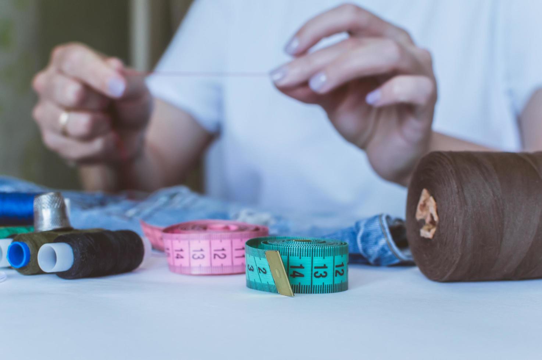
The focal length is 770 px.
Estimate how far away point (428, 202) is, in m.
0.359
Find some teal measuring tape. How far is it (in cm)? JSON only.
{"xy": [296, 265], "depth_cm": 33.9}
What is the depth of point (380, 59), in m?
0.483
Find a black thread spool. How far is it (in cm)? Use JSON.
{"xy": [93, 254], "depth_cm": 35.2}
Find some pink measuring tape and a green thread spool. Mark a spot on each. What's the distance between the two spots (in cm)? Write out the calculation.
Pink measuring tape: pixel (204, 245), depth ≈ 37.6 cm
Green thread spool: pixel (31, 248), depth ≈ 35.8 cm
Difference across the image ≈ 7.9 cm
Depth difference = 37.6 - 35.8 = 1.8 cm
Total distance = √(difference across the image² + depth difference²) = √(7.9² + 1.8²) = 8.1 cm
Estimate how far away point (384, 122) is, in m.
0.548
